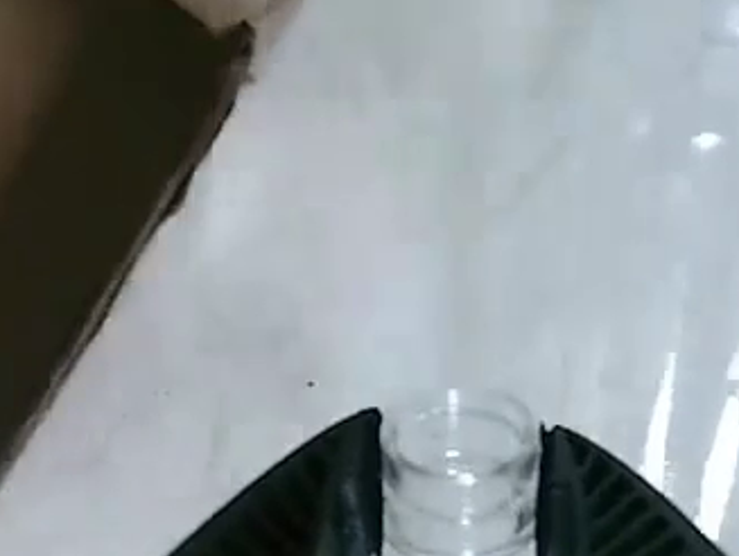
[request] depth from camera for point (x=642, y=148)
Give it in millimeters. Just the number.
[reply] 158
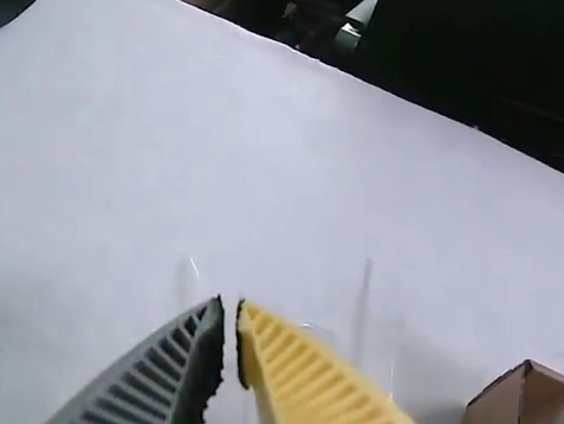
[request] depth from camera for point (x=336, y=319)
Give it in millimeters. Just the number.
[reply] 289
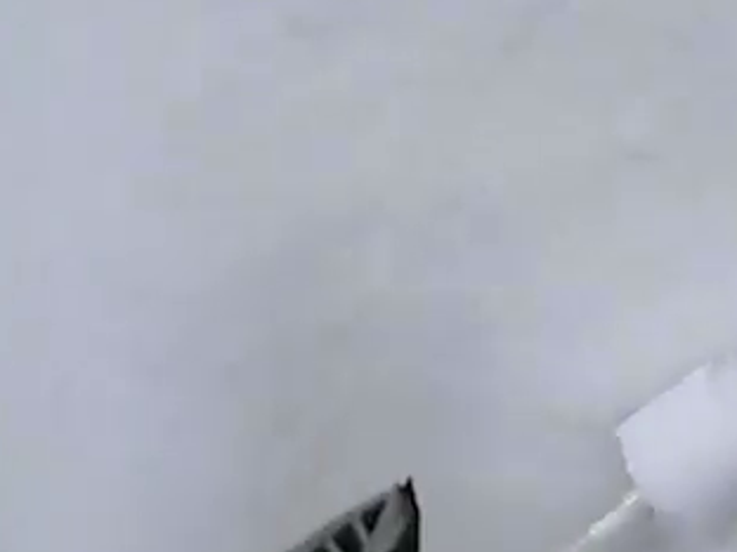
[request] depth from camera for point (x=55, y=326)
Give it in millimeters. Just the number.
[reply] 229
